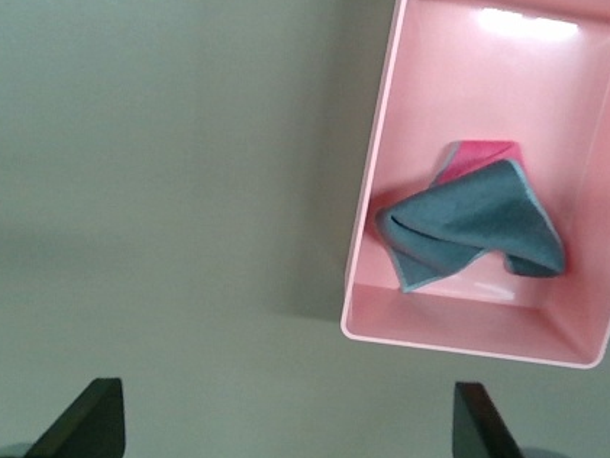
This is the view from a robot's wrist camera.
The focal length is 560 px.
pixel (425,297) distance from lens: 23.0 in
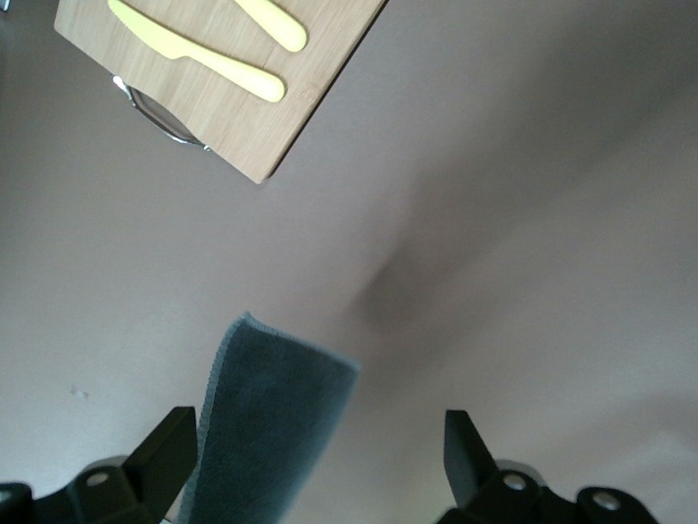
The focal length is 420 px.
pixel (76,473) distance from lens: 30.7 in
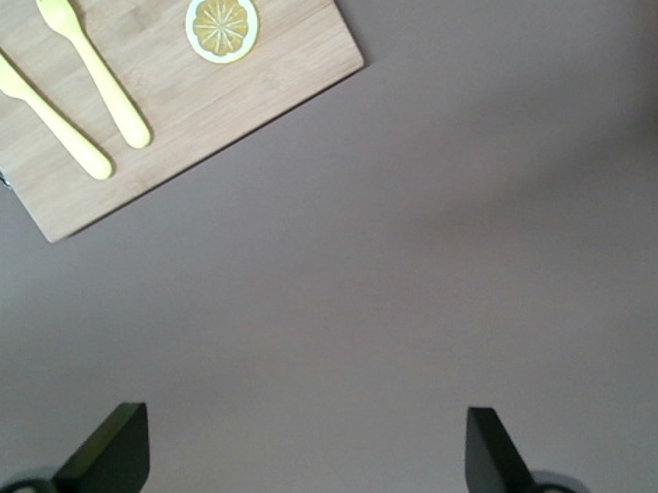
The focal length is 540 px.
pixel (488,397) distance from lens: 20.3 in
